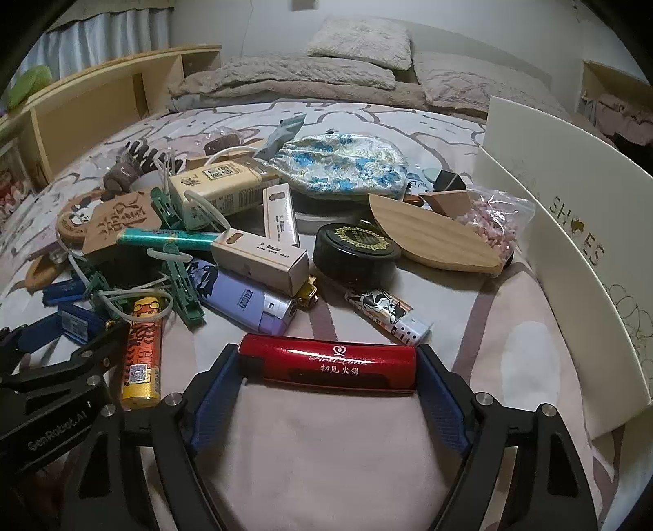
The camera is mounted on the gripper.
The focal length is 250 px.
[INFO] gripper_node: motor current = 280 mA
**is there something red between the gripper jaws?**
Yes, a red cylinder is between the jaws.

**the point @ (x=245, y=302) or point (x=400, y=389) nearer to camera**
Point (x=400, y=389).

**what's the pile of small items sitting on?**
The pile is sitting on a patterned bedspread.

**Depth reading at point (x=492, y=191)?**
Approx. 6.0 inches.

**what is distance of the floral pouch @ (x=343, y=168) to the camera**
Approx. 6.9 inches.

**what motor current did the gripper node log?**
280 mA

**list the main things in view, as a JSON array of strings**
["red cylinder", "black round tin", "blue and white floral pouch", "orange printed lighter", "lilac tube", "small cardboard boxes", "wooden comb", "white shoe box", "pillows", "robot gripper"]

